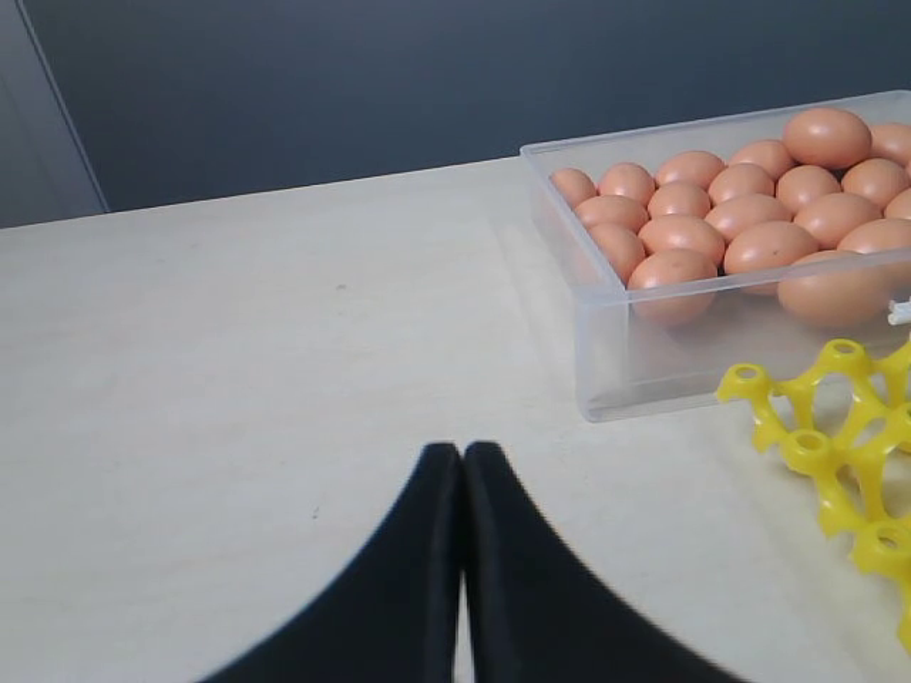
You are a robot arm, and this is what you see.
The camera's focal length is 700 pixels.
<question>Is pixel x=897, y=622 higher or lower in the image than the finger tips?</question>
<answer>lower</answer>
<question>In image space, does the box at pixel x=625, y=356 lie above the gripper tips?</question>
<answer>yep</answer>
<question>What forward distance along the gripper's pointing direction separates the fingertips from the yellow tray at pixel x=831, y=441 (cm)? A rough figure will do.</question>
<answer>15</answer>
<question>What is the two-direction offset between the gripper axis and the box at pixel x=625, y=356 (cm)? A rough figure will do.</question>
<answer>8 to the right / 7 down</answer>
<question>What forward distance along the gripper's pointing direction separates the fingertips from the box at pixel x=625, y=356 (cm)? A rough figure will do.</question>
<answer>22</answer>
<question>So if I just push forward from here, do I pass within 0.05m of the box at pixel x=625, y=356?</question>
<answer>nope</answer>
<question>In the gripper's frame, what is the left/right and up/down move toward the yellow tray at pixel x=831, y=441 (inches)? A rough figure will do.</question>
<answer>6 to the right / 3 down</answer>
